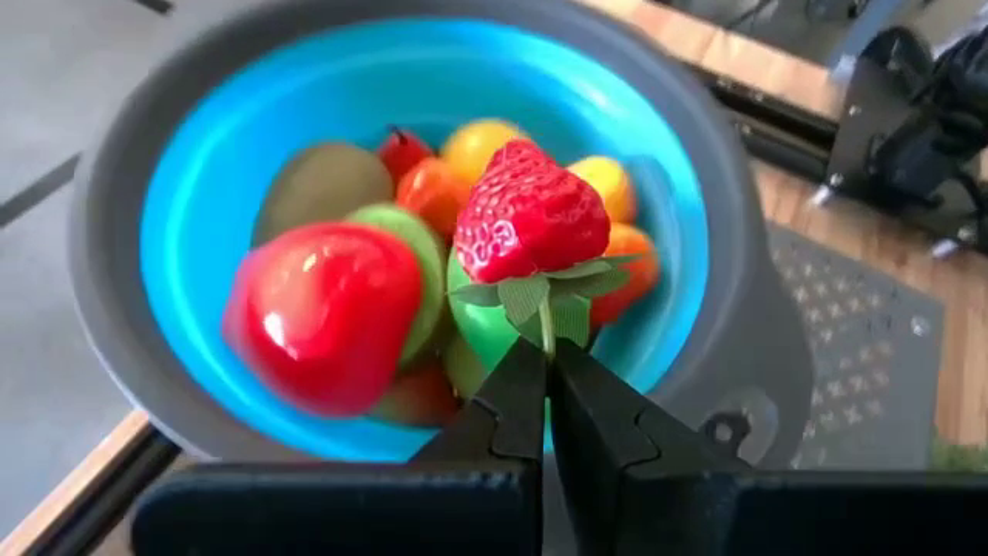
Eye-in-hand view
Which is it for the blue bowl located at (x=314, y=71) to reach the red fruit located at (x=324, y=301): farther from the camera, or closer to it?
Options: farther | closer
closer

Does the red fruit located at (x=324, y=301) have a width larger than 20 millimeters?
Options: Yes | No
Yes

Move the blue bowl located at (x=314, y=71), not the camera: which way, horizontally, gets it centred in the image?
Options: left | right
right

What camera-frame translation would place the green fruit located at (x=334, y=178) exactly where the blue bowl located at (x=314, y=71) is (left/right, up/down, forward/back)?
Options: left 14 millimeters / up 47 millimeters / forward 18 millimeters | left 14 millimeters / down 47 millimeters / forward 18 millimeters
left 14 millimeters / up 47 millimeters / forward 18 millimeters

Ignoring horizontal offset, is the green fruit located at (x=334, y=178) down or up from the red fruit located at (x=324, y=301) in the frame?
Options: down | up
up

